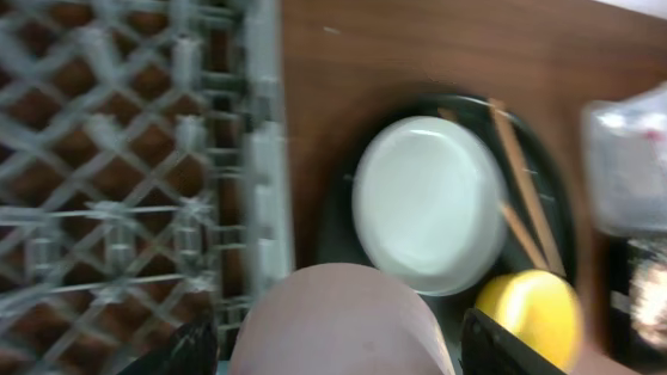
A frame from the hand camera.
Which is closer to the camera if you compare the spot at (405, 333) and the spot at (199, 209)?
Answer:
The spot at (405, 333) is nearer the lens.
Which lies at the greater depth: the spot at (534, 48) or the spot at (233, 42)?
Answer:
the spot at (534, 48)
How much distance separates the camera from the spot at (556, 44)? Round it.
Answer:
Maybe 21 inches.
